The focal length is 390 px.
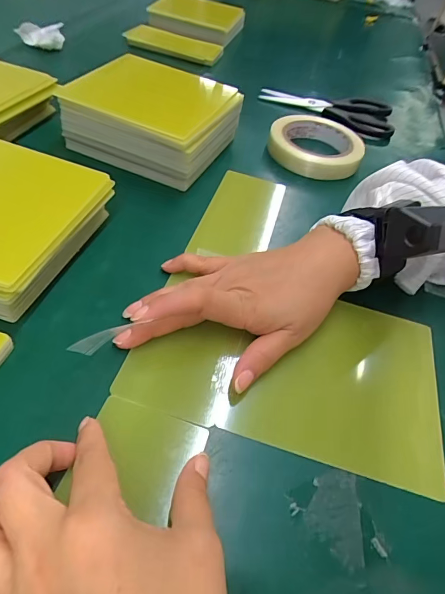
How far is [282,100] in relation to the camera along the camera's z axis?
547 millimetres

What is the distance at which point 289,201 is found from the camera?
40.5cm

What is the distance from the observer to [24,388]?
23.9 centimetres

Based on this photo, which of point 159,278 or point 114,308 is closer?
point 114,308

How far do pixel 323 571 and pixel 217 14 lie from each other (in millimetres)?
850

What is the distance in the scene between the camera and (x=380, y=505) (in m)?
0.223

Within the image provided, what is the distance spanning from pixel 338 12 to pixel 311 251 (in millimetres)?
946

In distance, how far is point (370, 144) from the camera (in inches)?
20.25

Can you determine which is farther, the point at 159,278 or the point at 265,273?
the point at 159,278

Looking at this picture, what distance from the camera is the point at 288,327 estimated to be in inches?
10.38

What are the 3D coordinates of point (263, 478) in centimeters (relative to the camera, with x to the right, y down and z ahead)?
(2.4, 10.4, 22.4)

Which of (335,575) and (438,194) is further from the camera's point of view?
(438,194)

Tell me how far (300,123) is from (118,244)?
291mm

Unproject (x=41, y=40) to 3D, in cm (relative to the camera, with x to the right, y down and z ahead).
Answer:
(-24.4, -34.6, 52.9)

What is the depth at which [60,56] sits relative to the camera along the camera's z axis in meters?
0.561

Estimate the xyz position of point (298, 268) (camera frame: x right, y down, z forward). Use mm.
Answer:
(54, -20, 277)

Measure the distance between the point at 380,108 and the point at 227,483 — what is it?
1.810 ft

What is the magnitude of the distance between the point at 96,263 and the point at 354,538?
0.253 metres

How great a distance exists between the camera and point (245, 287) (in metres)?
0.275

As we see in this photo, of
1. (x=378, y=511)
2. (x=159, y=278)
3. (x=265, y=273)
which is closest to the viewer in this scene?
(x=378, y=511)

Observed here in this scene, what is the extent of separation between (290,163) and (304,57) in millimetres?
397

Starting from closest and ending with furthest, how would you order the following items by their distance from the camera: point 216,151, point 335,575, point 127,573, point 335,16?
point 127,573, point 335,575, point 216,151, point 335,16

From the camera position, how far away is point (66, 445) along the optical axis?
0.207 m
